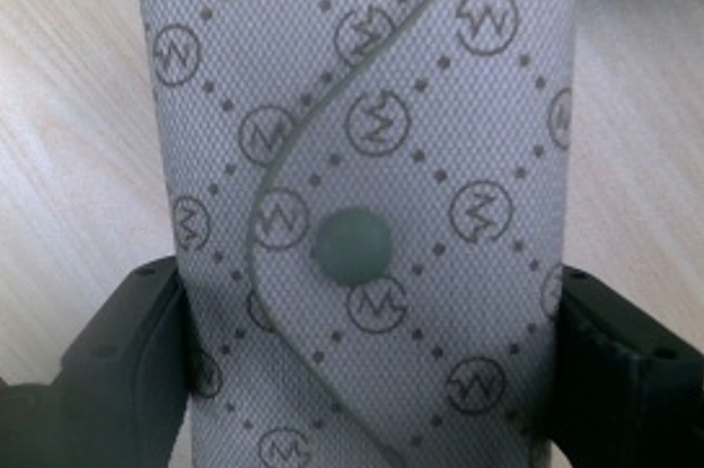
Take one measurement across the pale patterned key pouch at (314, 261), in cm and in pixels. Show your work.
Real size: about 5.2 cm
Edges: (179, 261), (560, 261)
Size in pixels = 560 - 179 = 381 px
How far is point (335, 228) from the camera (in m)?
0.071
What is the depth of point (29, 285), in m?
0.174
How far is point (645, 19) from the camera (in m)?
0.132
